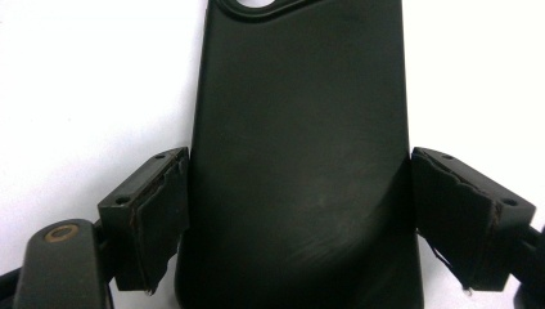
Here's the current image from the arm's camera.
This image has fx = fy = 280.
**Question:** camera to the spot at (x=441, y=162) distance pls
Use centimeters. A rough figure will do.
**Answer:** About 7 cm

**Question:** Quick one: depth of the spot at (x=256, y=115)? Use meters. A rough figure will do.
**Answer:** About 0.09 m

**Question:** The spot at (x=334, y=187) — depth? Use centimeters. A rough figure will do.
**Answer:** About 8 cm

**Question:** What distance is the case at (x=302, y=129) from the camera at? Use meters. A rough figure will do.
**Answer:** About 0.09 m

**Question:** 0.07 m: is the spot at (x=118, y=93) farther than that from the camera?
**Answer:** Yes

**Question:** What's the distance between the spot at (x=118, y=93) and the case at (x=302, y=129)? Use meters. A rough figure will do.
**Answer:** About 0.09 m

